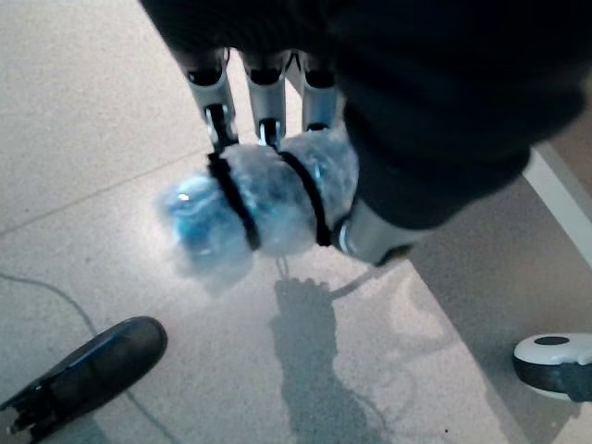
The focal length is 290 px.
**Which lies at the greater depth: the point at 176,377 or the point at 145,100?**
The point at 145,100

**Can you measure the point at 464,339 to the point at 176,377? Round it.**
About 41 cm

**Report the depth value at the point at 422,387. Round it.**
About 41 cm

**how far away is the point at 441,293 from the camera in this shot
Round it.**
About 46 cm

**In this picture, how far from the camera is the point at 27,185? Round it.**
About 38 cm

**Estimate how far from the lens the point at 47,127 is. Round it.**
About 40 cm

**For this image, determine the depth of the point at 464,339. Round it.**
About 44 cm

